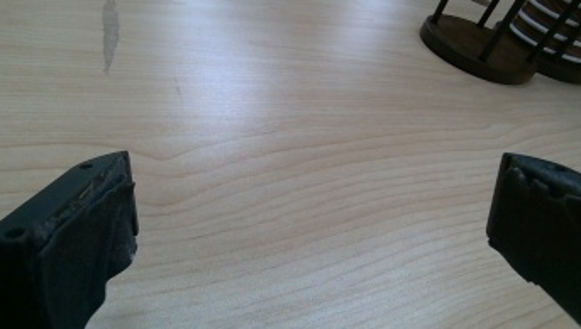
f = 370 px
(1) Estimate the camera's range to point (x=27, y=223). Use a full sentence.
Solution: From the viewpoint of this photo, point (x=27, y=223) is 58 mm away.
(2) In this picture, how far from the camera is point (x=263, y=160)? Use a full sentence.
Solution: Looking through the camera, point (x=263, y=160) is about 175 mm away.
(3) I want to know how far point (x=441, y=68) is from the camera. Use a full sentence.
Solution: The depth at point (x=441, y=68) is 310 mm.
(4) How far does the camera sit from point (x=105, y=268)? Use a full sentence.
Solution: From where the picture was taken, point (x=105, y=268) is about 75 mm away.
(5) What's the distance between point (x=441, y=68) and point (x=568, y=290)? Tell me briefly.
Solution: Straight-line distance, point (x=441, y=68) to point (x=568, y=290): 269 mm.
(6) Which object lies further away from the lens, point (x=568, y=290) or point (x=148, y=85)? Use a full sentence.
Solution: Between point (x=568, y=290) and point (x=148, y=85), the object deeper in the scene is point (x=148, y=85).
